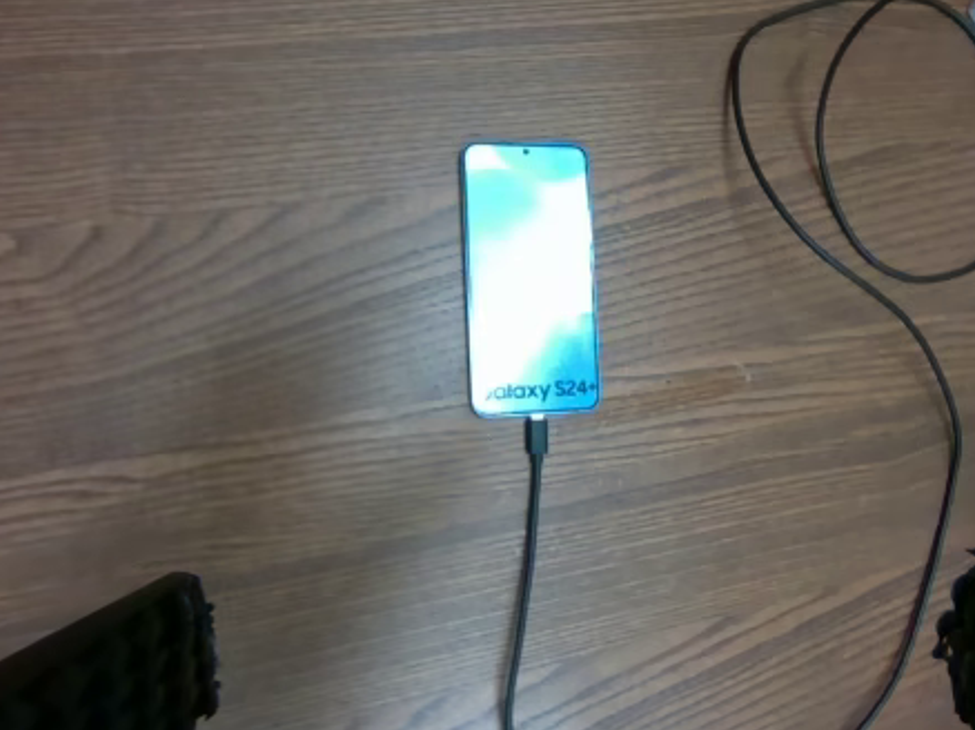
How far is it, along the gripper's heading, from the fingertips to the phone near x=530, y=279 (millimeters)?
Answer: Still 327 mm.
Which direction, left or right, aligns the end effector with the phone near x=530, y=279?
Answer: Left, that's it.
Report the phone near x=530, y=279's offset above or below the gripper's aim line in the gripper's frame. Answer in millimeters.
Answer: It's 72 mm down.
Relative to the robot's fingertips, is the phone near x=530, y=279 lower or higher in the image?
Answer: The phone near x=530, y=279 is higher in the image.
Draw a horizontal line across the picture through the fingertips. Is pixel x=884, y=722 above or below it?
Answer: In the picture, pixel x=884, y=722 is below the fingertips.
